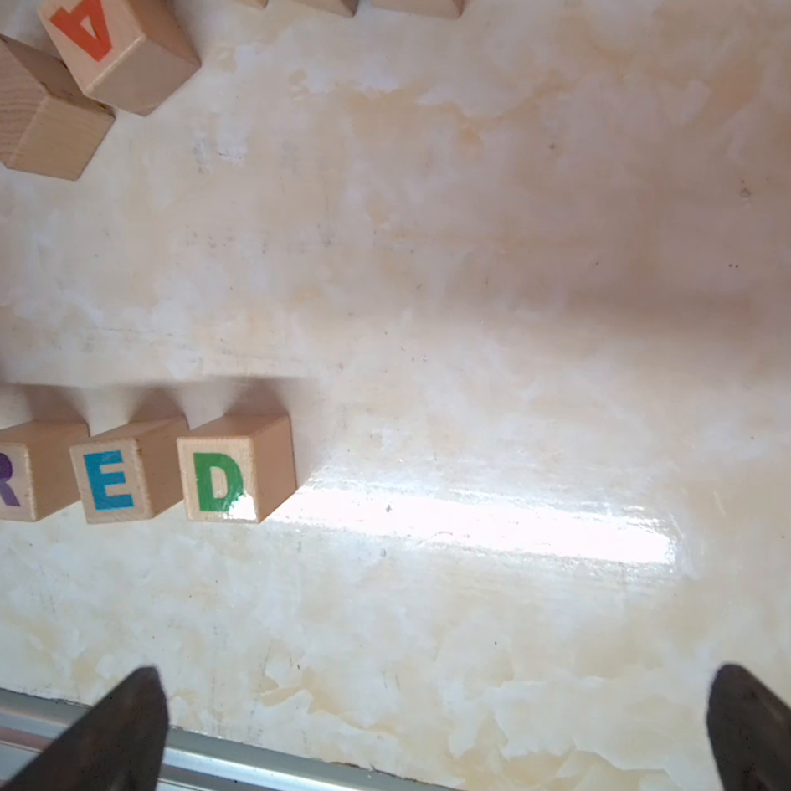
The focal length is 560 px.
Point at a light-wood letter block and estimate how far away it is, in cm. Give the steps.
Location: (235, 455)
Endpoints: (181, 474), (294, 463)
Span in pixels = sqrt((294 - 181)^2 + (474 - 463)^2) = 114 px
Physical span ≈ 3.9 cm
Depth = focal length * physical span / span in pixels = 560 * 3.9 / 114 = 19.2 cm
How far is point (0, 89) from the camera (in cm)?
18.7
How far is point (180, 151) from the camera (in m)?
0.210
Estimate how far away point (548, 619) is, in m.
0.211
